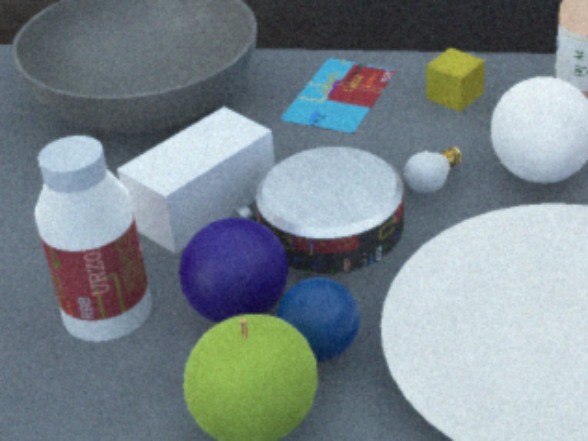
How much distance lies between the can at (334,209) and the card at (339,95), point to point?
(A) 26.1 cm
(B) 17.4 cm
B
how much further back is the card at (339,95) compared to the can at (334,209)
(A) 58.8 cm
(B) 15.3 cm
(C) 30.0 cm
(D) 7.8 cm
B
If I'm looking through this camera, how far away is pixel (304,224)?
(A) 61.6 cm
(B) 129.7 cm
A
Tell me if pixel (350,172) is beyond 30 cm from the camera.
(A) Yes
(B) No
A
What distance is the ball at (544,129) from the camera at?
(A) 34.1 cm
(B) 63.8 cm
B
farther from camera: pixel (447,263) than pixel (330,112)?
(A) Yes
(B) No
B
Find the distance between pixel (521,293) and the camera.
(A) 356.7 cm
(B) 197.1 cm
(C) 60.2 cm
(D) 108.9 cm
C
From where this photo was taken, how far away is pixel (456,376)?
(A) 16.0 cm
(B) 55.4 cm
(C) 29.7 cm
B
